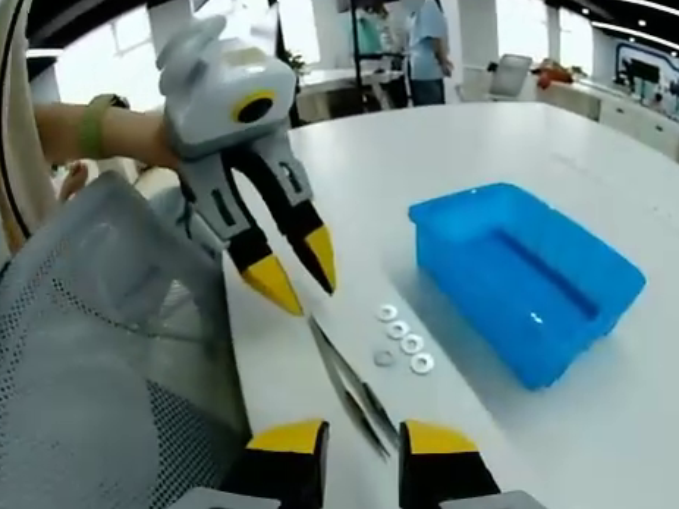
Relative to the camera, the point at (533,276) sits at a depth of 22.8 cm.
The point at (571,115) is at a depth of 76.1 cm.
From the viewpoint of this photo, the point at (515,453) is 12.7 cm away.
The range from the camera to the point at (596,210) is 30.2 cm.
